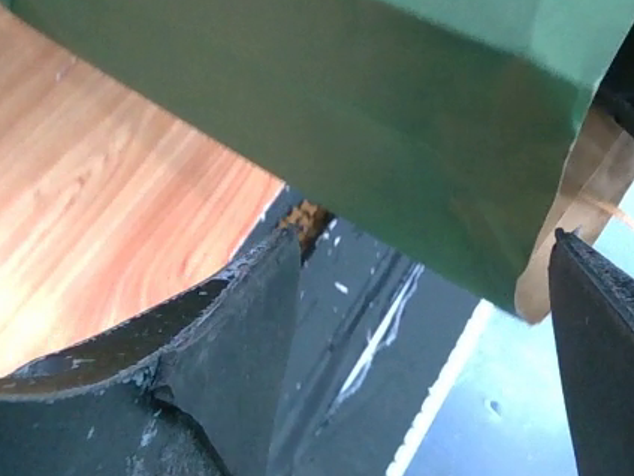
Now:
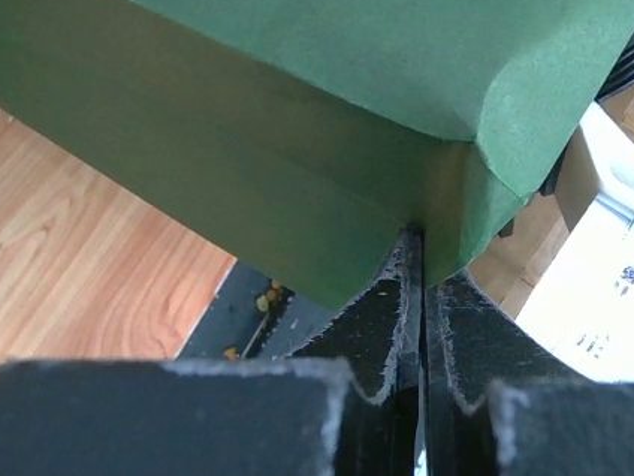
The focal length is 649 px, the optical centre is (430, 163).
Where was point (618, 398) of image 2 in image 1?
on the gripper
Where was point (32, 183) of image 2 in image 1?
[72, 137]
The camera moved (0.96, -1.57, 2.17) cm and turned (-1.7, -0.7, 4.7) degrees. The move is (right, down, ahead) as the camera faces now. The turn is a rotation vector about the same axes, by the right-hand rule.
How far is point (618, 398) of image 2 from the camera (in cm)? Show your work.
Same point in image 1: it moves with the camera, so can't triangulate
Estimated depth: about 3.3 cm
